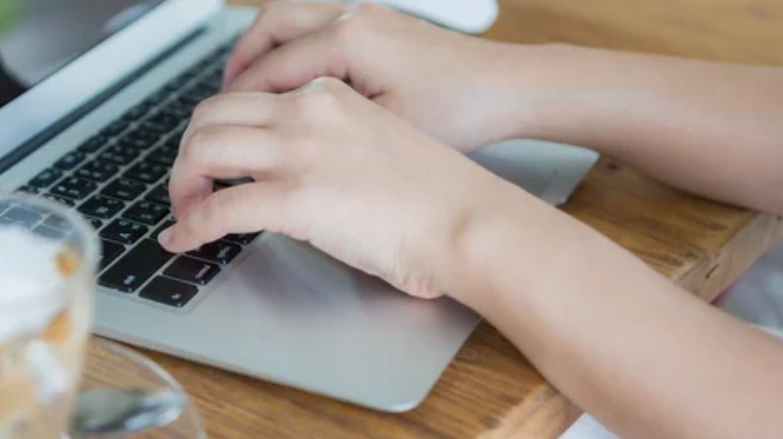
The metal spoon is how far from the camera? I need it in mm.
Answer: 651 millimeters
